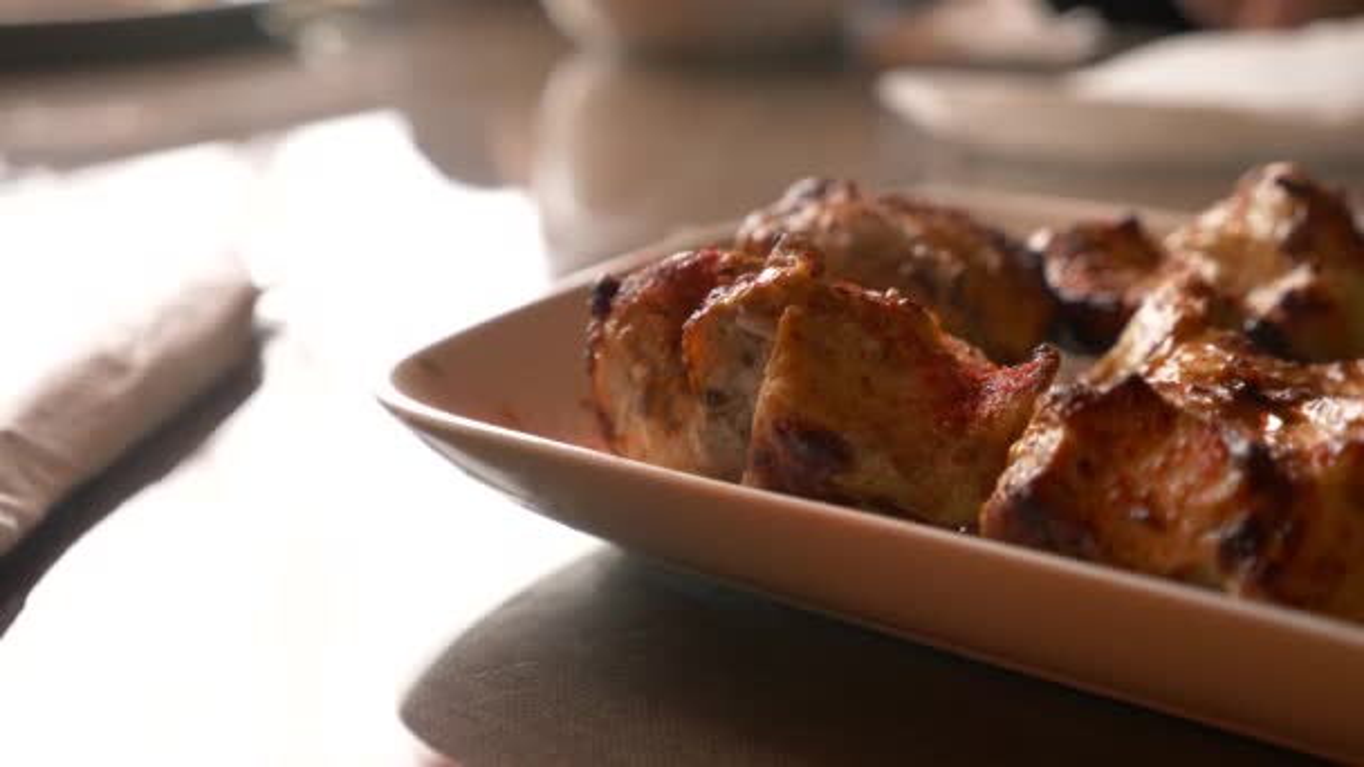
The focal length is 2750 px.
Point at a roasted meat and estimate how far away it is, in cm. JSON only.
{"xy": [804, 386], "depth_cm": 43.1}
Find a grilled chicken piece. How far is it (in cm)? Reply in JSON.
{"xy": [916, 259], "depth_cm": 52.1}
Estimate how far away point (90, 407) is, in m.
0.528
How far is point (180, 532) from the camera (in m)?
0.500
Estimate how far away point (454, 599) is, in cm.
46.7
